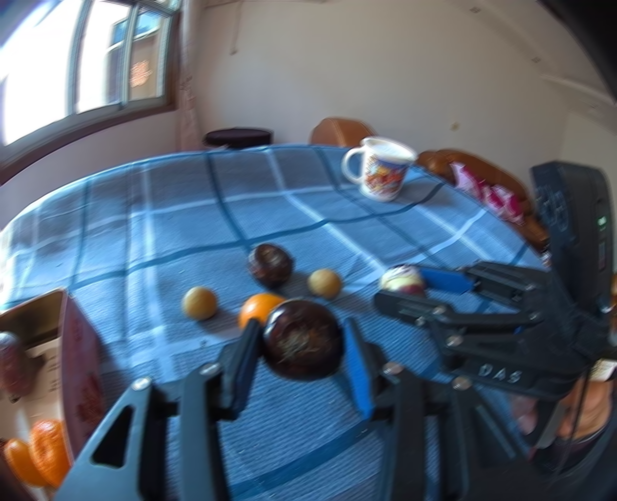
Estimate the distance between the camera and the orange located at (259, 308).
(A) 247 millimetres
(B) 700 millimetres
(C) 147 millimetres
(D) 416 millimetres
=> (C)
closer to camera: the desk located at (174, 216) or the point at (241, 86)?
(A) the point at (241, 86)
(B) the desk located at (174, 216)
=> (B)
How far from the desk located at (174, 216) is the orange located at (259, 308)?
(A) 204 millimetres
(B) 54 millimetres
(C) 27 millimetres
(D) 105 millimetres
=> (A)
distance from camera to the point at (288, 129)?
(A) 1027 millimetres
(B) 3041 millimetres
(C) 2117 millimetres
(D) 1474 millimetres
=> (C)
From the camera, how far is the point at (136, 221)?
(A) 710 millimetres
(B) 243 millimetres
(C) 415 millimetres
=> (B)
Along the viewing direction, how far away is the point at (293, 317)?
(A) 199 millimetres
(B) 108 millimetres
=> (B)
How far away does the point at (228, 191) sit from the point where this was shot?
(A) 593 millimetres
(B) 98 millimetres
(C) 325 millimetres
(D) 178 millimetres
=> (C)
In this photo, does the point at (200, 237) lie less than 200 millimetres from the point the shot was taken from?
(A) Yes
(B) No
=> (B)
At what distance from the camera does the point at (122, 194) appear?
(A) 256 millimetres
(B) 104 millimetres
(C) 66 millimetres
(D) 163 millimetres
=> (A)
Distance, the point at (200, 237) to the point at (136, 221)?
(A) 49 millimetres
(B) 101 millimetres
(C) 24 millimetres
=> (B)
